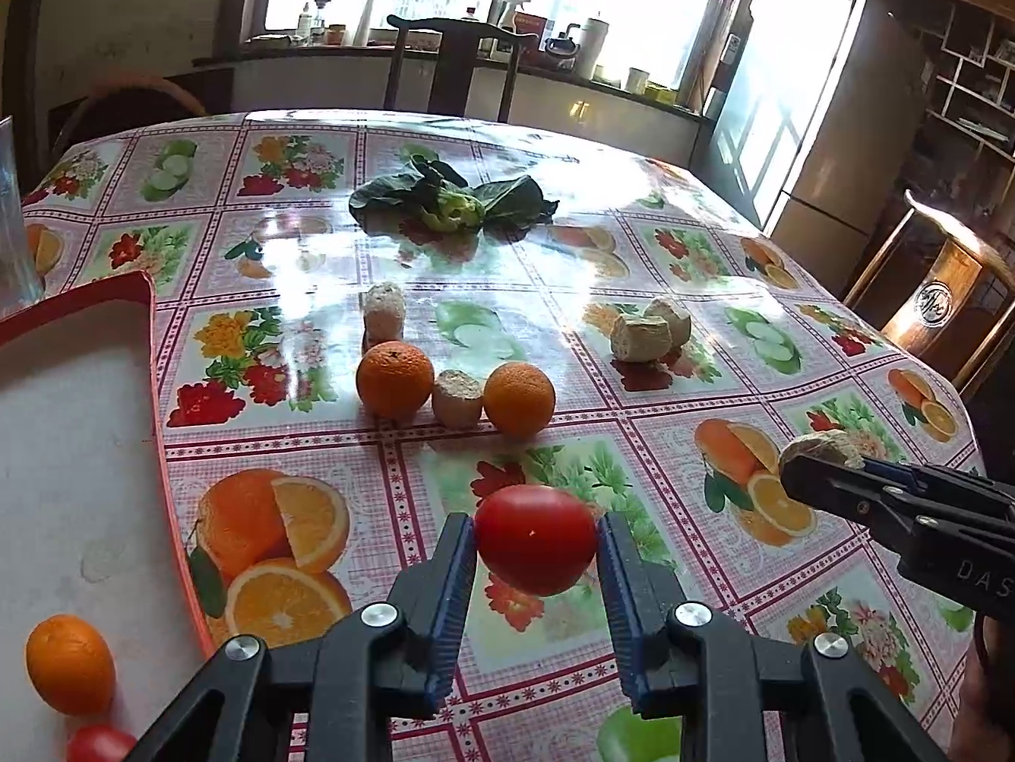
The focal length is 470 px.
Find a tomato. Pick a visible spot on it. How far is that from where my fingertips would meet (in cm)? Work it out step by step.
Where the fingertips would meet: at (533, 527), depth ≈ 13.1 cm
Tomato: at (535, 538), depth ≈ 11.1 cm
Forward = object depth − fingertip depth = 11.1 − 13.1 = -2.0 cm
Right of the fingertips ≈ 0.1 cm
Down from the fingertips ≈ -0.2 cm
Distance = √(forward² + right² + down²) = √((-2.0)² + 0.1² + (-0.2)²) = 2.0 cm
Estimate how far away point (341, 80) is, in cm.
113.8
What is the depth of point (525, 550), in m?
0.111
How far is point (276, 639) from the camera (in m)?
0.128
